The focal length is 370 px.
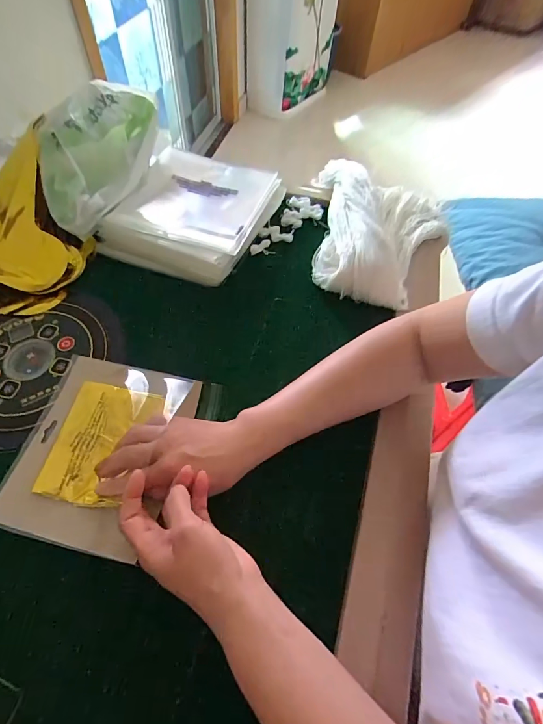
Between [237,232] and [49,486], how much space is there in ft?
1.34

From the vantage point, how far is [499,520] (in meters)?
0.26

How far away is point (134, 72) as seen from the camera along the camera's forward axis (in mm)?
1580

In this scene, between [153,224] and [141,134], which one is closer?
[153,224]

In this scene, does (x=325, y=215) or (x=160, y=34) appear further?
(x=160, y=34)

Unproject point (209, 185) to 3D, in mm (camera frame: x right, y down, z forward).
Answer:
(-107, -293, 605)

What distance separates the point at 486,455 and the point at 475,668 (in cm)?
13.6

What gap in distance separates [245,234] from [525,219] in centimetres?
65.6

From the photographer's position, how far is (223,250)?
0.51 metres

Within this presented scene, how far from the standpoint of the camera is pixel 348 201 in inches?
21.25

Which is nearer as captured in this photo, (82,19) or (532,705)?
(532,705)

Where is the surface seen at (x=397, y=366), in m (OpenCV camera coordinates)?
(0.117, 0.004, 0.362)

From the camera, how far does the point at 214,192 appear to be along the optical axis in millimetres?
596

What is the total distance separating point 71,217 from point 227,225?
0.23 meters

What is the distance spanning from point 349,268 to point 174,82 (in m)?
2.22

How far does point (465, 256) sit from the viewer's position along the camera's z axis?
871 millimetres

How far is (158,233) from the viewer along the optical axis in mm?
516

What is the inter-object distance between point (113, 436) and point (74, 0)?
1.38 m

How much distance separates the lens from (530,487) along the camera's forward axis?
24.4 cm

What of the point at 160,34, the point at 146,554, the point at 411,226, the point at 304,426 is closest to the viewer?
the point at 146,554

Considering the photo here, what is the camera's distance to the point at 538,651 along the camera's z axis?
20.5 centimetres

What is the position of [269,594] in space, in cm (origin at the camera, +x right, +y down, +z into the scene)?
(-0.3, 16.5, 26.0)

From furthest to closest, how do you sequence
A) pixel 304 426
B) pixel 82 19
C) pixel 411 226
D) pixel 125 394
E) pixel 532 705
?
pixel 82 19, pixel 411 226, pixel 125 394, pixel 304 426, pixel 532 705
